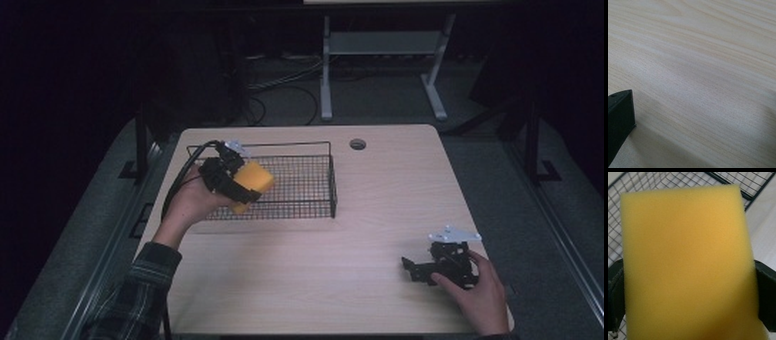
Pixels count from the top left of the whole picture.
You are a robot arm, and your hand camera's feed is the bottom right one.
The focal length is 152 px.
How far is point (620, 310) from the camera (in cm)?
7.4
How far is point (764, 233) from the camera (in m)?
0.243
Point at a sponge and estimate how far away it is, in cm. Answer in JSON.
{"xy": [686, 264], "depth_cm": 7.6}
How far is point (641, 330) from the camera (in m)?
0.073
